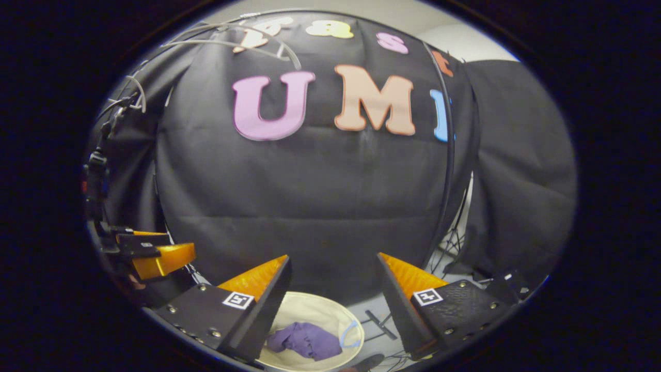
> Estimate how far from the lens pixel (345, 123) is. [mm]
Depth: 501 mm.
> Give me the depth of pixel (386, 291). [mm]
Close to 101 mm.
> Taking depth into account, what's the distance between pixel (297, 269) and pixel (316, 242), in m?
0.163 m
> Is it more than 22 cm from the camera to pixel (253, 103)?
yes
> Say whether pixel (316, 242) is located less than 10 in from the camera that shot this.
no
